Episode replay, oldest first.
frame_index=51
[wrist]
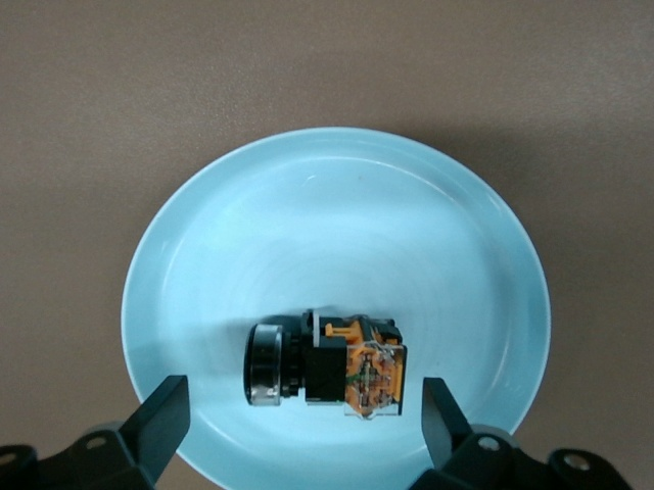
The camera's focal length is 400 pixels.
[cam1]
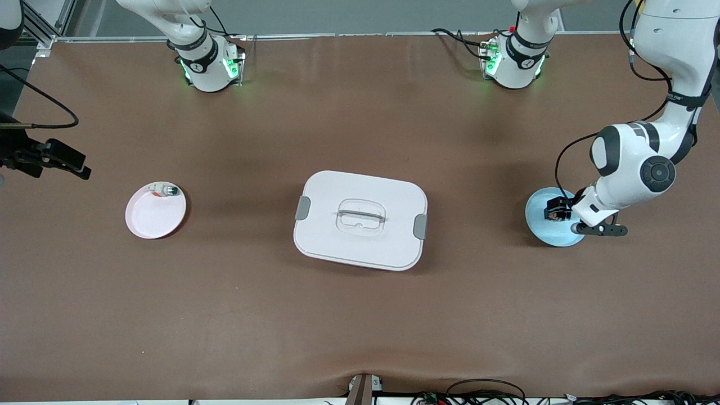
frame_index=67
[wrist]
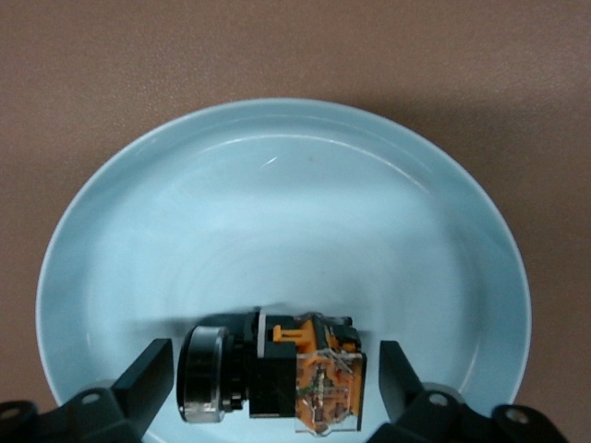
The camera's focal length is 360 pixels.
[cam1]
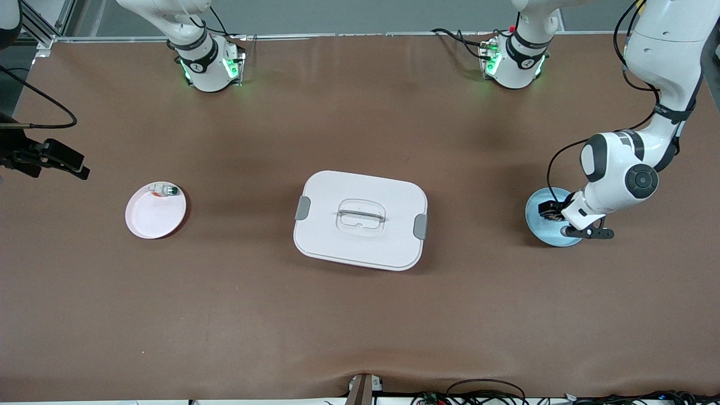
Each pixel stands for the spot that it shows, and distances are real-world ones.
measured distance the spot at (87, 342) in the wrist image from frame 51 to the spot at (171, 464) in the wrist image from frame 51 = 8 centimetres.
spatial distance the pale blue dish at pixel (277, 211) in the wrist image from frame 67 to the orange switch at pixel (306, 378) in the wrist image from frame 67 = 6 centimetres.
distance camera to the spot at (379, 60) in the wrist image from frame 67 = 13 centimetres.
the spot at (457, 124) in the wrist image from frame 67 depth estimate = 14 centimetres.
